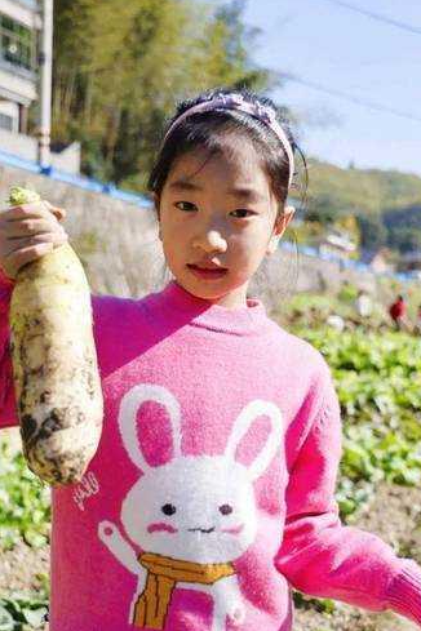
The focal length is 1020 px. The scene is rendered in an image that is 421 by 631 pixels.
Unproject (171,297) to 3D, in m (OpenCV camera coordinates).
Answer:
(-0.06, -0.03, 1.68)

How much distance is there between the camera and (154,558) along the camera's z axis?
4.99ft

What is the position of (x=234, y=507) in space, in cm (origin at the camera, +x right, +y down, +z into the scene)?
(4, 29, 156)

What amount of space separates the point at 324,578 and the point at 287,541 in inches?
3.3

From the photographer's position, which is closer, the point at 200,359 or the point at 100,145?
the point at 200,359

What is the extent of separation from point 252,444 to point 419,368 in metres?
8.79

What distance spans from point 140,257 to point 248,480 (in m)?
11.6

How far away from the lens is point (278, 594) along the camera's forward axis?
1623 millimetres

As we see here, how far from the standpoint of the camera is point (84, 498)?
1.58 metres

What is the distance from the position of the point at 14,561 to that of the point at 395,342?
7766 millimetres

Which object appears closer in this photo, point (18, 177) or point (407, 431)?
point (407, 431)

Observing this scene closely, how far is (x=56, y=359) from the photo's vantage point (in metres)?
1.44

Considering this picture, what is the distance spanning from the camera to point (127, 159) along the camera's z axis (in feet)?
131

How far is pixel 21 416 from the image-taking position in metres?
1.44

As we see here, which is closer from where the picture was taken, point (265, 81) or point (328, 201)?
point (265, 81)

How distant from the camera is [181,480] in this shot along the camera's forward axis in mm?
1539

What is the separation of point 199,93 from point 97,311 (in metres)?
0.44

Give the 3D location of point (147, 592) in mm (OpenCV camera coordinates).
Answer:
(-93, 415, 1515)

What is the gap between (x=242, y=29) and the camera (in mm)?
42200

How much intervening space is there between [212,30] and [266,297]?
128 ft

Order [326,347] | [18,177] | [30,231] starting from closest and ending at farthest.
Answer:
[30,231]
[326,347]
[18,177]

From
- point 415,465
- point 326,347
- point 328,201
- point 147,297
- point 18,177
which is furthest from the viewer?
point 328,201

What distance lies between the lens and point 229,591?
1551 mm
